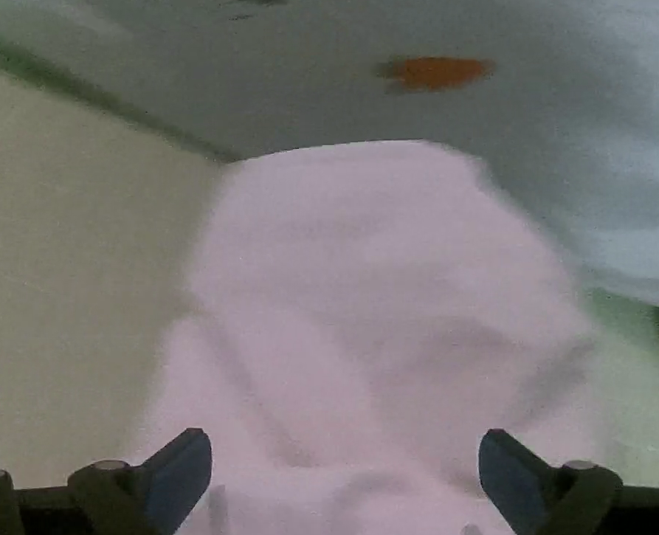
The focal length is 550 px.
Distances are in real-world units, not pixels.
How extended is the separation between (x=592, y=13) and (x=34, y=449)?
42.0 centimetres

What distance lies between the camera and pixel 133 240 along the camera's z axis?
36.0 cm

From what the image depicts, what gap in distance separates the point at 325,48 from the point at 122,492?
0.316 m

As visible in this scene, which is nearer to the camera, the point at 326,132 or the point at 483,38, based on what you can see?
the point at 483,38

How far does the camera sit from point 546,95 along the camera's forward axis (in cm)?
35.7

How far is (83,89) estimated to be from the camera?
16.02 inches

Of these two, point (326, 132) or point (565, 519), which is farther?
point (326, 132)

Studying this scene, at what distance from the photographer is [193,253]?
0.376 meters

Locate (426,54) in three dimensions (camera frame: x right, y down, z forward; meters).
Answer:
(0.061, -0.139, 0.336)

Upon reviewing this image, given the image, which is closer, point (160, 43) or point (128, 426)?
point (128, 426)

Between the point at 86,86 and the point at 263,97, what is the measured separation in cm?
15.4

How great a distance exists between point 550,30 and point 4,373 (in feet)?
1.277

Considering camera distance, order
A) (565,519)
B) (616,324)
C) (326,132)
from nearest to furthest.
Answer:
1. (565,519)
2. (326,132)
3. (616,324)

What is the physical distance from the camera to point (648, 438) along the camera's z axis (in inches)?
18.38

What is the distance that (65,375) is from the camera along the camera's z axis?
0.922 feet

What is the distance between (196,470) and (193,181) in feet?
1.082

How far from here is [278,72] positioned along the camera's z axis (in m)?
0.364

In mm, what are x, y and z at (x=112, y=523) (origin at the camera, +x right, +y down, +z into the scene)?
(-35, 40, 76)

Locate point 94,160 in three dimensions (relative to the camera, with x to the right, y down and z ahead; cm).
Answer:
(-18.0, -8.4, 39.0)

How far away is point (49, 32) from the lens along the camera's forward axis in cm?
36.3

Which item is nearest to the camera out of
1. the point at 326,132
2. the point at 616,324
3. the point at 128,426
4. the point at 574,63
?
the point at 128,426

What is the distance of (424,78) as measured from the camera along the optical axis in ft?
1.150

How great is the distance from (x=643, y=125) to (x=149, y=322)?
15.30 inches
